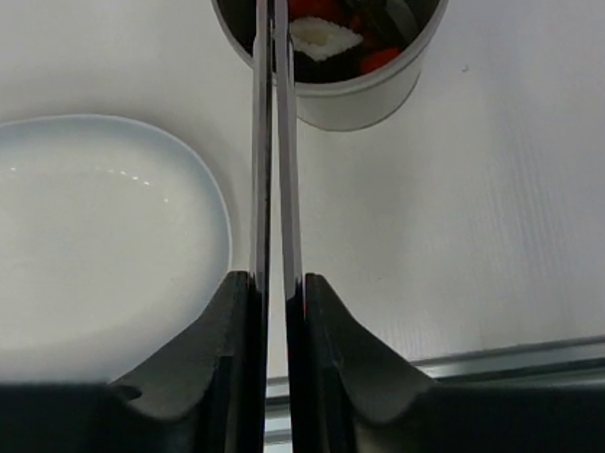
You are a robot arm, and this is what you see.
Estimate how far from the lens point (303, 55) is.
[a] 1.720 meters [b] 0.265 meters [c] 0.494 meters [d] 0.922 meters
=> b
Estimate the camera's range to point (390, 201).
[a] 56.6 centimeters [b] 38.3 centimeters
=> b
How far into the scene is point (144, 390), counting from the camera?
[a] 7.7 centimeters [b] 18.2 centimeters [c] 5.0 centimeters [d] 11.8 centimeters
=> a
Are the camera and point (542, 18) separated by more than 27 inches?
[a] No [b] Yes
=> a
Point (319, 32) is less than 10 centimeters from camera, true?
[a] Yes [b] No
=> b
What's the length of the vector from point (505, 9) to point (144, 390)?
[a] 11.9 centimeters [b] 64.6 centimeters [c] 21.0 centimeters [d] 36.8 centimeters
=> d
